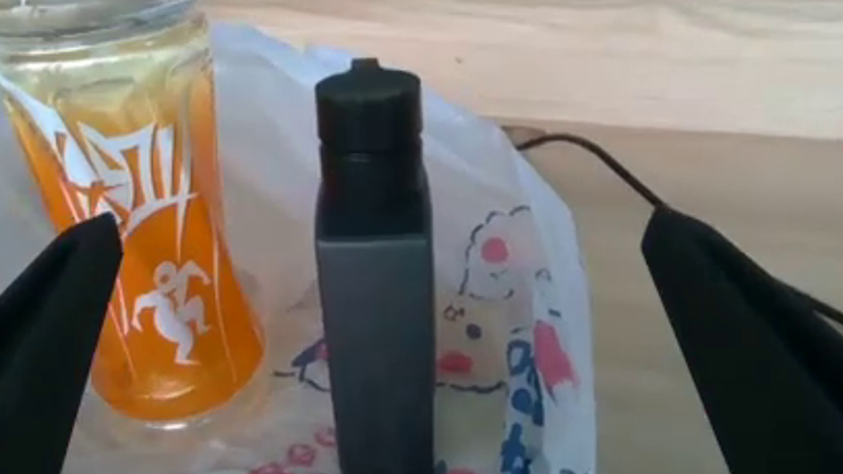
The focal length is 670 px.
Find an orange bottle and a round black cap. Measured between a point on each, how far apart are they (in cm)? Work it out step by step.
Orange bottle: pixel (88, 21), depth ≈ 17.9 cm
Round black cap: pixel (369, 96), depth ≈ 19.2 cm
Difference in the image plane ≈ 7.8 cm
Depth difference = 19.2 - 17.9 = 1.3 cm
Total distance = √(difference in the image plane² + depth difference²) = √(7.8² + 1.3²) = 7.9 cm
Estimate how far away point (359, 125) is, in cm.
19.5
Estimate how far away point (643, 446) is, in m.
0.252
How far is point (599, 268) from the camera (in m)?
0.354
